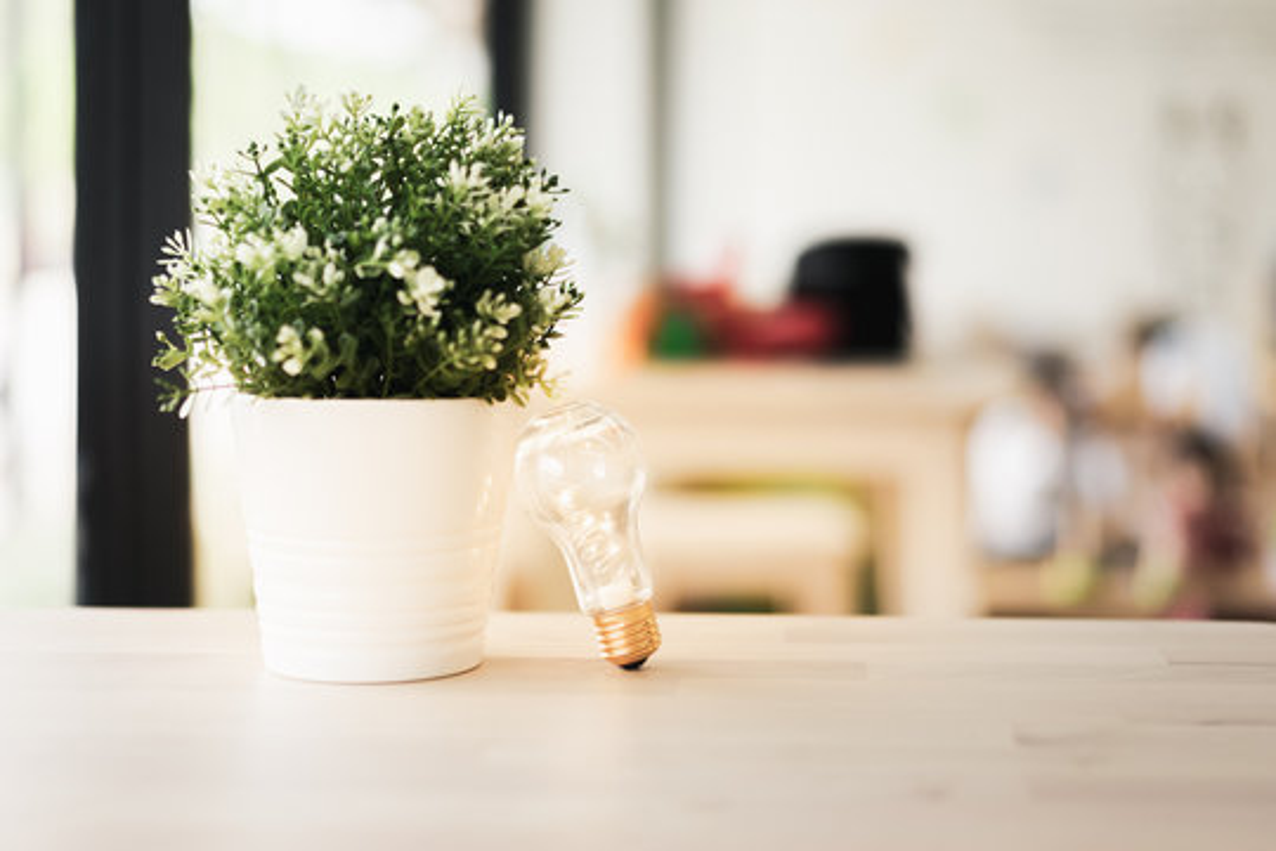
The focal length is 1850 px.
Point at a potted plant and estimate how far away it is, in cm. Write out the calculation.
Location: (372, 372)
Edge pixels: (362, 679), (367, 98)
Span in the image = √((367 - 362)² + (679 - 98)²) = 581 px
True span ≈ 23.6 cm
Distance from the camera = focal length · true span / span in the image = 1850 · 23.6 / 581 = 75.1 cm
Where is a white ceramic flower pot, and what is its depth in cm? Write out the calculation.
Location: (372, 533)
Edge pixels: (362, 400), (381, 681)
Span in the image = √((381 - 362)² + (681 - 400)²) = 282 px
True span ≈ 11.5 cm
Distance from the camera = focal length · true span / span in the image = 1850 · 11.5 / 282 = 75.4 cm
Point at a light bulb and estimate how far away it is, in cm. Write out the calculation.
Location: (594, 518)
Edge pixels: (561, 407), (636, 667)
Span in the image = √((636 - 561)² + (667 - 407)²) = 271 px
True span ≈ 11.5 cm
Distance from the camera = focal length · true span / span in the image = 1850 · 11.5 / 271 = 78.5 cm
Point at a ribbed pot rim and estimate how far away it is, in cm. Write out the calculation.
Location: (362, 403)
Edge pixels: (237, 395), (511, 403)
Span in the image = √((511 - 237)² + (403 - 395)²) = 274 px
True span ≈ 11.2 cm
Distance from the camera = focal length · true span / span in the image = 1850 · 11.2 / 274 = 75.6 cm
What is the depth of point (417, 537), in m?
0.753
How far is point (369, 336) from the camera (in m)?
0.747
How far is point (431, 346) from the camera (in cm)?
74.6
